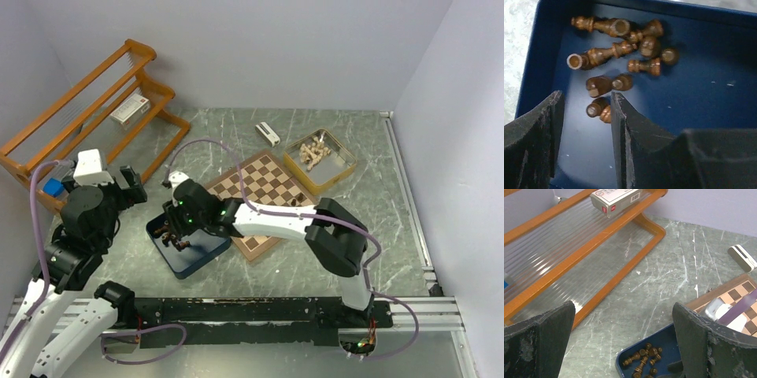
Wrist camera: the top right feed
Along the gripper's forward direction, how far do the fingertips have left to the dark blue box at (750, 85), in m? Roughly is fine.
about 0.03 meters
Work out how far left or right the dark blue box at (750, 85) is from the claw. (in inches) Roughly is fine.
right 5 inches
